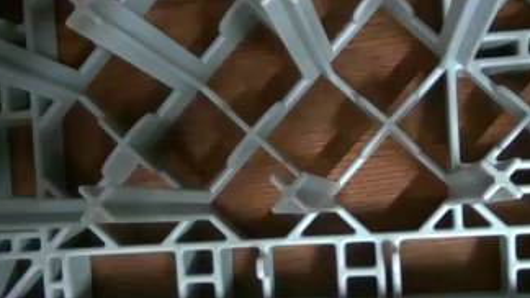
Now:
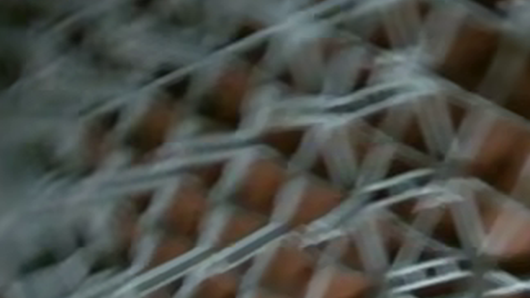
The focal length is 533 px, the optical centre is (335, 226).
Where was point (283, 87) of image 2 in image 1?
out of view
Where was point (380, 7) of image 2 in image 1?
out of view
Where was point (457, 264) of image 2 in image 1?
out of view
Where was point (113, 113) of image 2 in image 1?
out of view
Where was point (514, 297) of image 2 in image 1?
out of view
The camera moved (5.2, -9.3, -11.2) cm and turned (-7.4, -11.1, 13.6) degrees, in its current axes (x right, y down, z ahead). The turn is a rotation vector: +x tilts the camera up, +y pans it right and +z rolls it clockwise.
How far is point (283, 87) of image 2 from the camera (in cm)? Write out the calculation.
In image 1: out of view, so can't triangulate
Depth by eye ~ 29.8 cm
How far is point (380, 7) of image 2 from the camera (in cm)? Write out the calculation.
In image 1: out of view, so can't triangulate
Depth by eye ~ 27.5 cm
